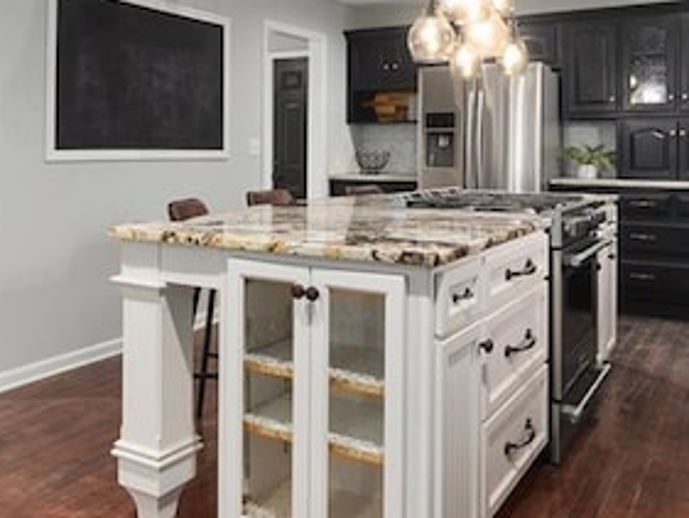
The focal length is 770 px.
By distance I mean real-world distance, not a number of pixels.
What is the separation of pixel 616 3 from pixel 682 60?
0.70 meters

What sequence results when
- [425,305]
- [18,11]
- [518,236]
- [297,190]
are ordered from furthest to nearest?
[297,190], [18,11], [518,236], [425,305]

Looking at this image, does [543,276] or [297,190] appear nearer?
[543,276]

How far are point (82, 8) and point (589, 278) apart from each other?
2.88 metres

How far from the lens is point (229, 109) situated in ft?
16.9

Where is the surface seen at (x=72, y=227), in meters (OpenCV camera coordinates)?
(-1.46, -0.18, 4.04)

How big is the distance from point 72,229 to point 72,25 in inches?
42.7

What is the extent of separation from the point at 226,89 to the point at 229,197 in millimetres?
749

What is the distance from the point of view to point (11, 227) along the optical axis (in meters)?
3.67

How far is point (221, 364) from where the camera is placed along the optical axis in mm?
2219

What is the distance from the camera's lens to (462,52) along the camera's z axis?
306 cm

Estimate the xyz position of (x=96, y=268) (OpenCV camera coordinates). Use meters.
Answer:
(-1.38, 0.04, 4.22)

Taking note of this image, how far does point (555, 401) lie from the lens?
3011mm

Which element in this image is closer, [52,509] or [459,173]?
[52,509]

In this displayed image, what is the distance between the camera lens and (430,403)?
1.93 meters

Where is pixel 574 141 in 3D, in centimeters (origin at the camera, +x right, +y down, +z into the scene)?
(183, -96, 618)

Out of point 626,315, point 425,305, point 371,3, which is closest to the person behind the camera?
point 425,305

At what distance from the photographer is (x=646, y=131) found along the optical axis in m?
5.71

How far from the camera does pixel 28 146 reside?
12.2 feet

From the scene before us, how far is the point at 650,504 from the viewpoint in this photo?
8.94ft

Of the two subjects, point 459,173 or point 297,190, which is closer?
point 459,173

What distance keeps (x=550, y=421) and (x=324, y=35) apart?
14.1 feet

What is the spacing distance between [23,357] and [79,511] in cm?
151
